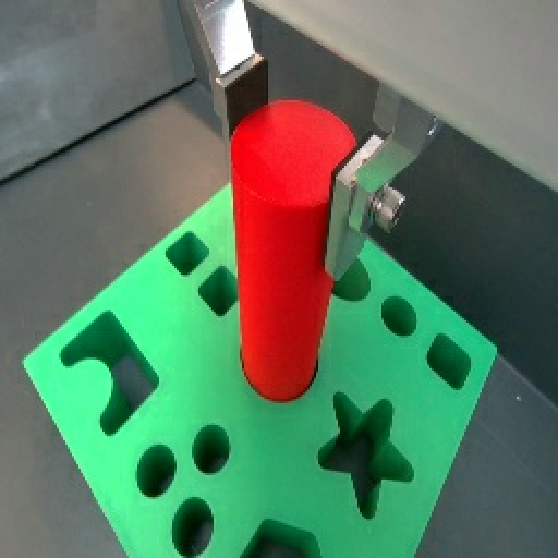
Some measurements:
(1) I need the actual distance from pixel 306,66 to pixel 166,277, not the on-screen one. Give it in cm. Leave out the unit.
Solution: 22.3
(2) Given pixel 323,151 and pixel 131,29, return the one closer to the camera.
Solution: pixel 323,151
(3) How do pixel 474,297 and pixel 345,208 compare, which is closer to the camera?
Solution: pixel 345,208
